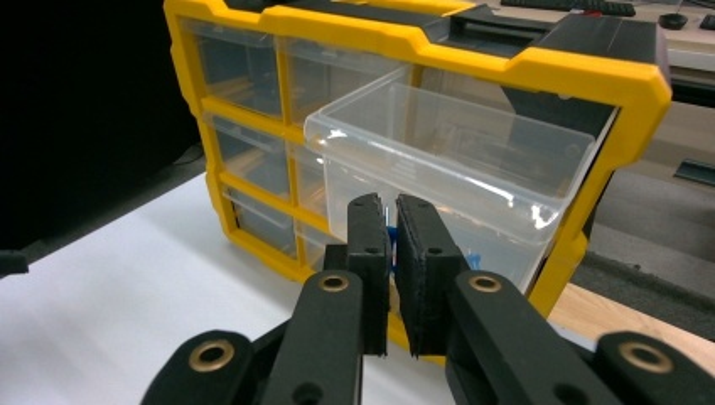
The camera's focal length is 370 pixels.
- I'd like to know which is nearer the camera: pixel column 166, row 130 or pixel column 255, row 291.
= pixel column 255, row 291
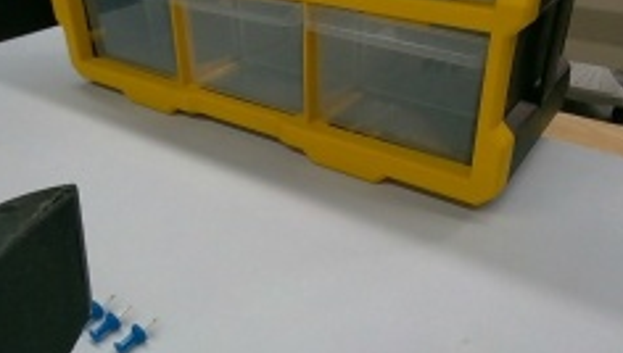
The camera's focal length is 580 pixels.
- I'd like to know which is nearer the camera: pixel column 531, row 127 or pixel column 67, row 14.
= pixel column 531, row 127
